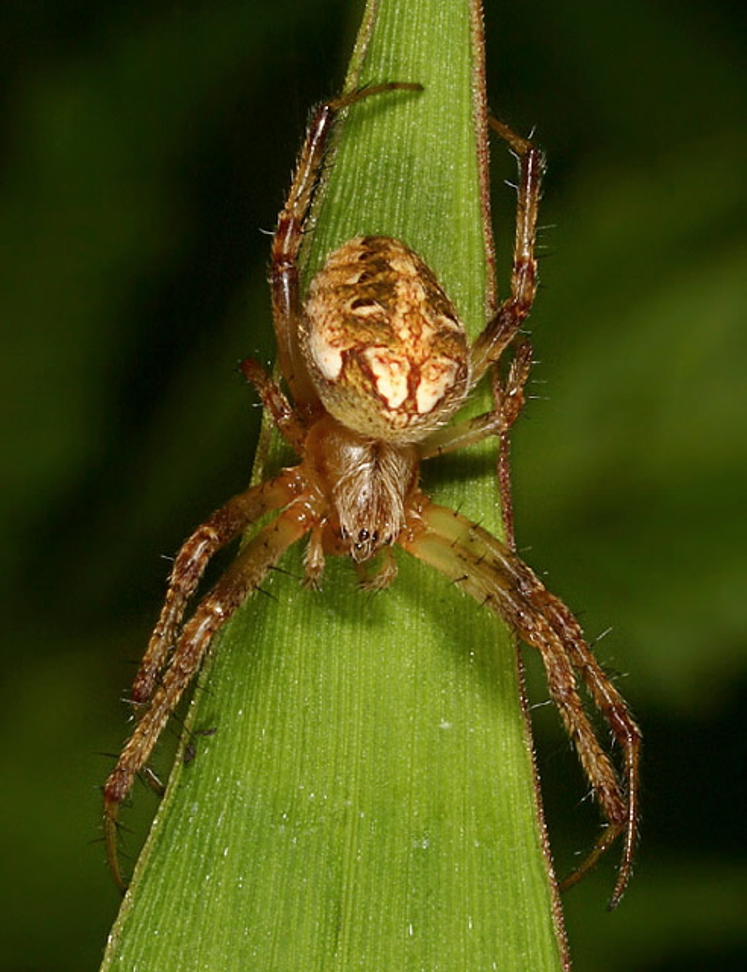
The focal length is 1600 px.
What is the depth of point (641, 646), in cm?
4.5
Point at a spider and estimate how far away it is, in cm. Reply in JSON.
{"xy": [371, 465], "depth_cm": 4.1}
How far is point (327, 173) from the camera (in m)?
0.038
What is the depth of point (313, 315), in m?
0.039
